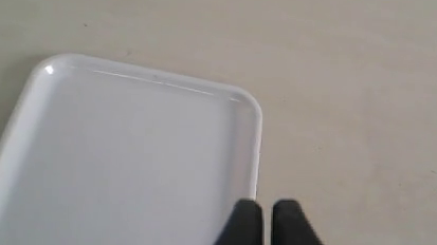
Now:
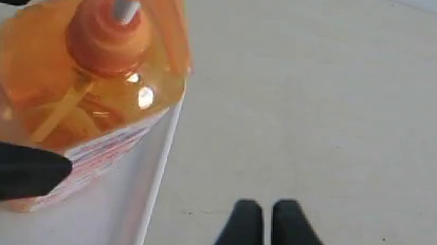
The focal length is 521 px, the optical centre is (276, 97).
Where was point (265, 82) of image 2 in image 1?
[343, 99]
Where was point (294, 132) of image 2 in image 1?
[383, 157]
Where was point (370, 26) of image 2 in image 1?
out of view
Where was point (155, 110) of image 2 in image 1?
hidden
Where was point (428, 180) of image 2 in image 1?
out of view
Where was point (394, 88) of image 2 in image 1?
out of view
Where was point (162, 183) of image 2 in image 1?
hidden
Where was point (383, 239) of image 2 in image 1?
out of view
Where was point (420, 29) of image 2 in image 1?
out of view
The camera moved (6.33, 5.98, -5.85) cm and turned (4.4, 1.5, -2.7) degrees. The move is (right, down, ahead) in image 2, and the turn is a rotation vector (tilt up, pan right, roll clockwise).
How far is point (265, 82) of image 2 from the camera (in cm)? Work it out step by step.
Match in image 1: (343, 99)
Lens distortion: small
Without the rotation = (343, 99) rotated by (-4.4, -1.5, 2.7) degrees = (328, 142)
Shift in x = 328 - 265 = 63 px
Pixels from centre = 328 - 276 = 52 px
Depth = (focal length * move right - pixels from centre * move ahead) / shift = (521 * 6.33 - 52 * (-5.85)) / 63 = (3297.93 - (-304.2)) / 63 = 3602.13 / 63 = 57.2 cm
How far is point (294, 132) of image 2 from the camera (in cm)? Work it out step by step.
Match in image 1: (383, 157)
Lens distortion: small
Without the rotation = (383, 157) rotated by (-4.4, -1.5, 2.7) degrees = (366, 202)
Shift in x = 366 - 294 = 72 px
Pixels from centre = 366 - 276 = 90 px
Depth = (focal length * move right - pixels from centre * move ahead) / shift = (521 * 6.33 - 90 * (-5.85)) / 72 = (3297.93 - (-526.5)) / 72 = 3824.43 / 72 = 53.1 cm
